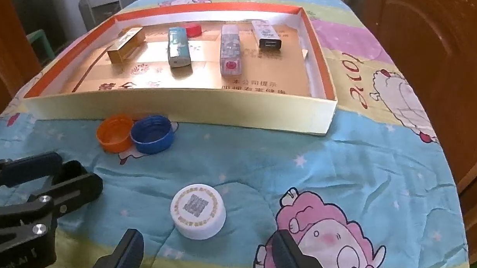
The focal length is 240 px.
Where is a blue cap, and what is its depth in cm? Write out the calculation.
Position in the image: (152, 134)
Endpoints: (132, 141), (172, 128)
Span in the image = sqrt((172 - 132)^2 + (141 - 128)^2) = 42 px
Real span ≈ 3.0 cm
Depth = focal length * real span / span in the image = 240 * 3.0 / 42 = 17.1 cm
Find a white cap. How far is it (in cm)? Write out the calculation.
Position in the image: (198, 208)
Endpoints: (189, 185), (207, 238)
Span in the image = sqrt((207 - 189)^2 + (238 - 185)^2) = 56 px
Real span ≈ 3.1 cm
Depth = focal length * real span / span in the image = 240 * 3.1 / 56 = 13.3 cm
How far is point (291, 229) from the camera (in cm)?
12.7
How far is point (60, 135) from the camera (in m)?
0.20
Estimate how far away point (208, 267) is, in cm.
11.9
